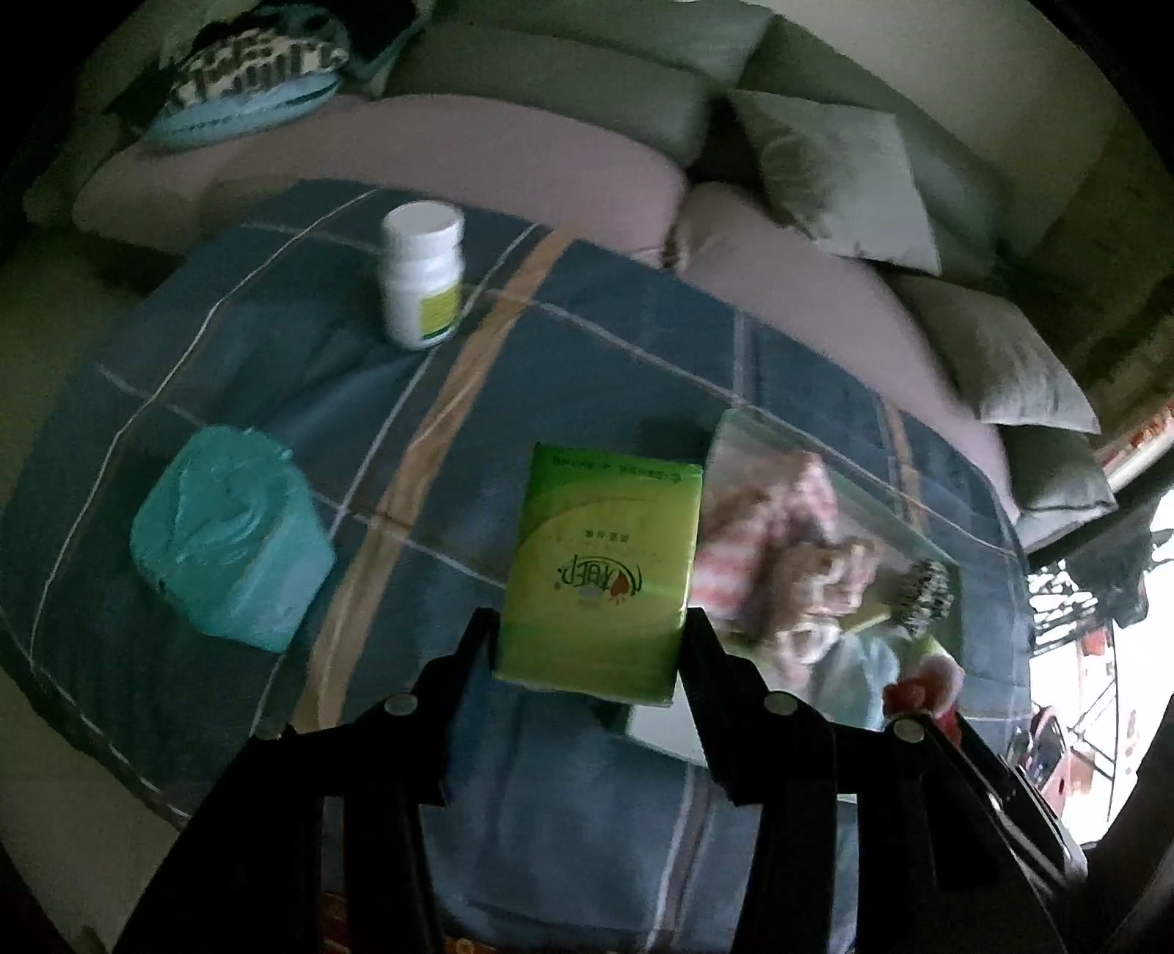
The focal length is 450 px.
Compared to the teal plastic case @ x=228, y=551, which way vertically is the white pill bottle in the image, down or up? up
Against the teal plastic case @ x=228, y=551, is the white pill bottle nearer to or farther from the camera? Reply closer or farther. farther
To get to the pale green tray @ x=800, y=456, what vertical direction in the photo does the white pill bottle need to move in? down
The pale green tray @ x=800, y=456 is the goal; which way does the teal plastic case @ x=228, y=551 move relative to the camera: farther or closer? farther
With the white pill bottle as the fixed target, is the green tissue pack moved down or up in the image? up
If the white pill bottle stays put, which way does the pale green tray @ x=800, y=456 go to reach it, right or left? left
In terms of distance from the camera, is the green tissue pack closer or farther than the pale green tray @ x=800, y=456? closer
